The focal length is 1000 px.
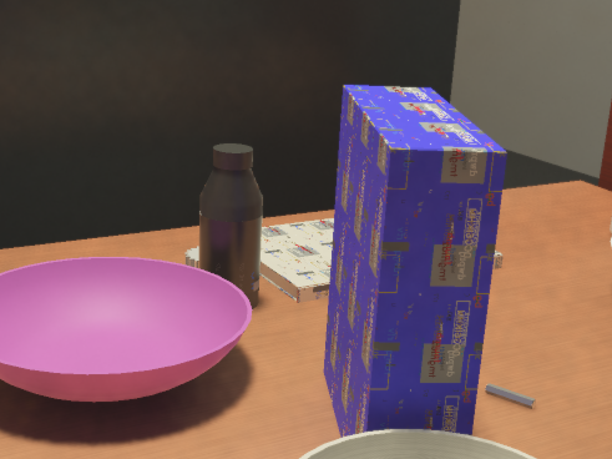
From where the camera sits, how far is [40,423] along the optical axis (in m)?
0.60

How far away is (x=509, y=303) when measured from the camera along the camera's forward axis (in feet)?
2.69

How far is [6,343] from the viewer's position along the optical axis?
2.202 ft

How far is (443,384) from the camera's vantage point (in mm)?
511

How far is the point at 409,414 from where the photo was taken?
20.26 inches

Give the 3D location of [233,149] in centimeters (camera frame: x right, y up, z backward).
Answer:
(-5.4, 6.0, -75.1)

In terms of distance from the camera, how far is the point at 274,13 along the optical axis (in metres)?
1.25

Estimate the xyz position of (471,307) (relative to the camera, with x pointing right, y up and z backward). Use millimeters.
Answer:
(83, -39, -499)

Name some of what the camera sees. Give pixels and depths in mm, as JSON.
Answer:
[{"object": "bottle", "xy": [232, 220], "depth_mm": 746}, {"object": "box", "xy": [409, 261], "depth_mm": 487}]

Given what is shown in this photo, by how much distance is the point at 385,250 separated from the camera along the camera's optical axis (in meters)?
0.48

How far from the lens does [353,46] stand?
1.33 meters

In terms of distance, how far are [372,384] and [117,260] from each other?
0.30 metres
